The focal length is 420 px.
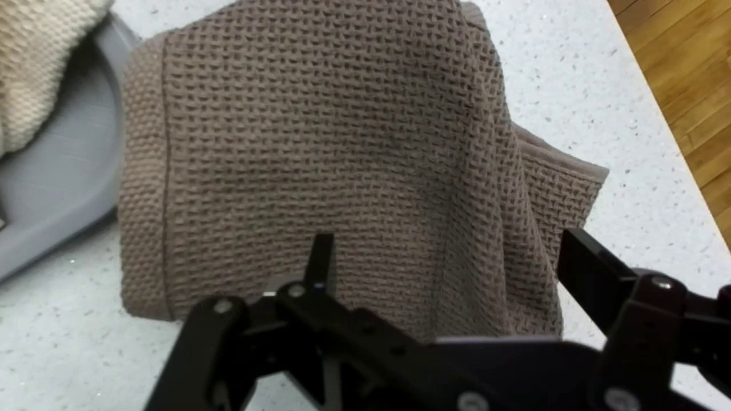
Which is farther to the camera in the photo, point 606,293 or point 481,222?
point 481,222

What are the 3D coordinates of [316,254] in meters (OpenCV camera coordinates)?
(-0.017, 0.017, 0.134)

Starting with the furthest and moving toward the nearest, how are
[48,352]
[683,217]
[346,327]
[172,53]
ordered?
[683,217] > [48,352] > [172,53] > [346,327]

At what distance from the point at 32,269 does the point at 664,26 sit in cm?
134.0

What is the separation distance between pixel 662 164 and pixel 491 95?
0.396 feet

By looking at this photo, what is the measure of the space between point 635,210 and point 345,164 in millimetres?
173

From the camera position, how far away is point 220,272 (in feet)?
0.559

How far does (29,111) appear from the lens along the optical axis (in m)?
0.172

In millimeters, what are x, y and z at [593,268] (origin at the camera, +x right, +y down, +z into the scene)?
(72, 22, 135)

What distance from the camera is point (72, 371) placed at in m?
0.210

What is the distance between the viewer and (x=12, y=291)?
0.650 feet

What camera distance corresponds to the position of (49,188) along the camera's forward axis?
0.186m

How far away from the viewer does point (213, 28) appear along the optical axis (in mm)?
161

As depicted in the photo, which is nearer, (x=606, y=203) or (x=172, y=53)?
(x=172, y=53)

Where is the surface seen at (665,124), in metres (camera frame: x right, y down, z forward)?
(0.162, -0.042, 0.228)

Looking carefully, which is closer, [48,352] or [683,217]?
[48,352]

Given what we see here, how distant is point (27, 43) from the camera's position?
16.3 cm

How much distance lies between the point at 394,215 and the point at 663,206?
0.164m

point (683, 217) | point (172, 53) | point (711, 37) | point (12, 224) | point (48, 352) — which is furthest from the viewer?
point (711, 37)

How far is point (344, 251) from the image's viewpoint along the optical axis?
189mm

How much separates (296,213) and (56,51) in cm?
11.0

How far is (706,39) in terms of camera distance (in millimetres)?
1080

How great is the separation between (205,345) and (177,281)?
0.083 meters
